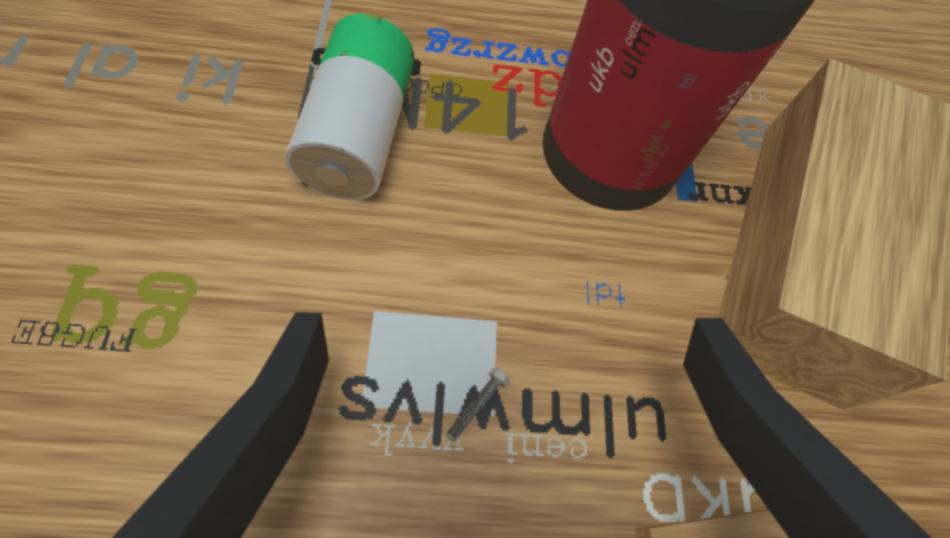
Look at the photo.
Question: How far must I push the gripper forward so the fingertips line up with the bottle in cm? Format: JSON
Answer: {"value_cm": 4.5}

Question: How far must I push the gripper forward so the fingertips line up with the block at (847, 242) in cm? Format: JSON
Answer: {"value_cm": 3.1}

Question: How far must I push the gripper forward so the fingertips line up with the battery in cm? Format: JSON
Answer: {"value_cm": 6.6}

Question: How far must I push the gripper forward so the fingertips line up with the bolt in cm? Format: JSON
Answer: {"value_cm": 0.8}

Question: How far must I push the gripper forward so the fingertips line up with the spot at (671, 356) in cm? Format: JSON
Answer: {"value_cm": 2.9}

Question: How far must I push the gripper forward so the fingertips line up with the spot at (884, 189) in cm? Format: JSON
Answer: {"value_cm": 4.9}

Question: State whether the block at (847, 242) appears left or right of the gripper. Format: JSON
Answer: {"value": "right"}

